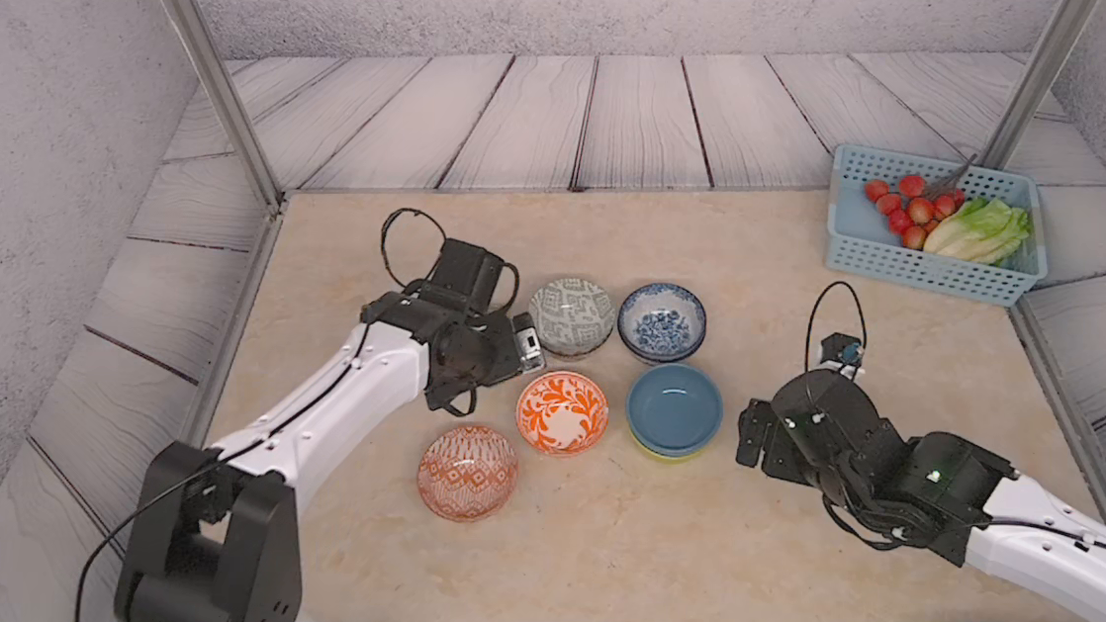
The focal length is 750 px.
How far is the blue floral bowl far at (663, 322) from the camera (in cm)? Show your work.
Physical size: about 12.2 cm
Endpoints: (618, 322), (708, 322)
Size in the image = 708 - 618 = 90 px
Distance = focal length * physical size / size in the image = 750 * 12.2 / 90 = 101.7 cm
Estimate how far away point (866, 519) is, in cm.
56.6
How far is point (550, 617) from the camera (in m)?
0.820
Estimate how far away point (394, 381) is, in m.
0.574
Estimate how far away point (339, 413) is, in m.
0.523
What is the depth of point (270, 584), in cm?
44.5
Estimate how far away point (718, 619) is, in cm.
81.3
